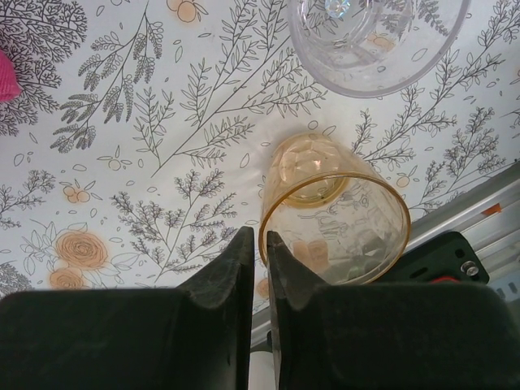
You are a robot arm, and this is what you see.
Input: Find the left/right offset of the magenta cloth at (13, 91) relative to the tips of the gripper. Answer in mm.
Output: left by 134
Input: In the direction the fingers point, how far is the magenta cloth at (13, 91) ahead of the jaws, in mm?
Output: 69
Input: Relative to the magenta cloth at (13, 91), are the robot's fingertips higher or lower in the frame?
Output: lower
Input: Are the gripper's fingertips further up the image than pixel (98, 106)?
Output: no
